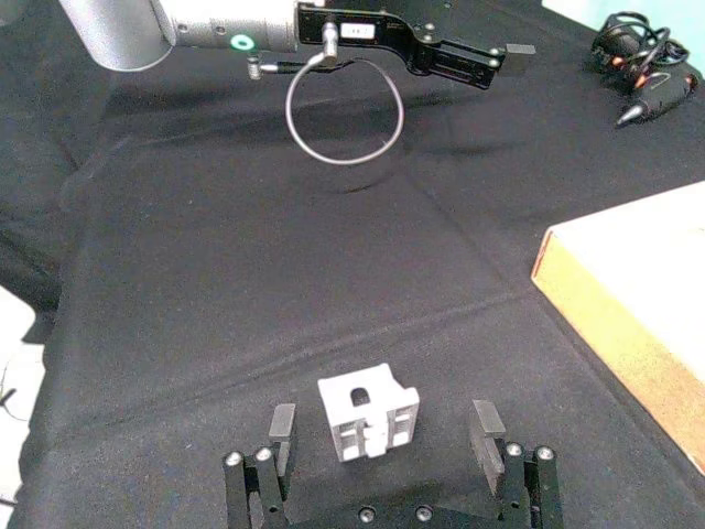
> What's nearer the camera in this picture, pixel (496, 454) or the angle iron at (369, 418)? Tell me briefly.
pixel (496, 454)
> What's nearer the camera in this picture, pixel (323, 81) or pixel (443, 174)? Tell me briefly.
pixel (443, 174)
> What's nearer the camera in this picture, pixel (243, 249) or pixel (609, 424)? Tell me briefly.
pixel (609, 424)
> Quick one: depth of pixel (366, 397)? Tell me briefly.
Somewhere near 200 millimeters.
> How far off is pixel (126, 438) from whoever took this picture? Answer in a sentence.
I'd say 202 millimeters.
